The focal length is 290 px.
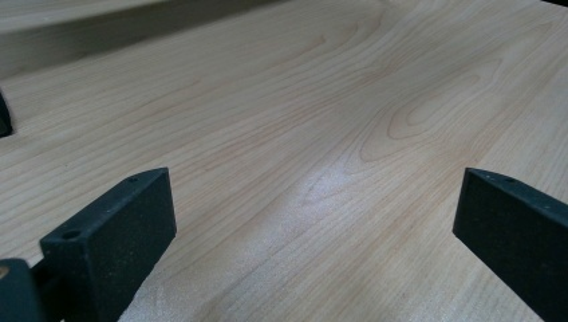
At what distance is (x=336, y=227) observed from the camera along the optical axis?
0.463 feet

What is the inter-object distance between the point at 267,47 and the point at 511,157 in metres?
0.209

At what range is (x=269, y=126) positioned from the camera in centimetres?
19.0

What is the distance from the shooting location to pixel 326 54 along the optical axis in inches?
10.58

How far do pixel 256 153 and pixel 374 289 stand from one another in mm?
94

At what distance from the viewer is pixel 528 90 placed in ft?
0.809

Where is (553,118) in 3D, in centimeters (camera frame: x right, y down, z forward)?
(20.5, -3.2, 21.9)

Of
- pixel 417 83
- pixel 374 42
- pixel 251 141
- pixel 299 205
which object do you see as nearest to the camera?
pixel 299 205

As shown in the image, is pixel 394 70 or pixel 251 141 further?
pixel 394 70

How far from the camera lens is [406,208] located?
0.498ft

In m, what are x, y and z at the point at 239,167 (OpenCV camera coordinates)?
(-0.025, 0.003, 0.164)

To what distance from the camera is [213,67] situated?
0.783 feet

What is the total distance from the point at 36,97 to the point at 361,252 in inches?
9.10

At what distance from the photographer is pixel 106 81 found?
8.53 inches

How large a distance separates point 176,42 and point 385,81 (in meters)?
0.191

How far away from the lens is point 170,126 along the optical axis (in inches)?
7.26

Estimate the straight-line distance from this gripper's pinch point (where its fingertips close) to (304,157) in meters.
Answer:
0.060

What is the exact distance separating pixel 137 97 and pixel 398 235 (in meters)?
0.190

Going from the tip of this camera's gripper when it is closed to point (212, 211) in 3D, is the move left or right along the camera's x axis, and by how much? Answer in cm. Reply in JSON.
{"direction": "left", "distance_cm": 4.5}

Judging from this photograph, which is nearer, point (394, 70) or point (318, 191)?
point (318, 191)

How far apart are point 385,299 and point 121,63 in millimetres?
250

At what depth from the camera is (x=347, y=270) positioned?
4.99 inches

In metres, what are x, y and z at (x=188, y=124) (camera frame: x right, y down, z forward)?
(-0.062, -0.024, 0.187)

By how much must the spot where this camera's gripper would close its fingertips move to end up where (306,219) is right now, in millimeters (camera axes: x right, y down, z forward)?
(1, 21, 30)

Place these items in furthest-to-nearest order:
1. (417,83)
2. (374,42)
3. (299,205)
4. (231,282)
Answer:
(374,42) → (417,83) → (299,205) → (231,282)

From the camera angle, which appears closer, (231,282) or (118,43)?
(231,282)

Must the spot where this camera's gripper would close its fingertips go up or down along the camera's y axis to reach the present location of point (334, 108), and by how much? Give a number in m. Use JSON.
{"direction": "up", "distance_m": 0.046}
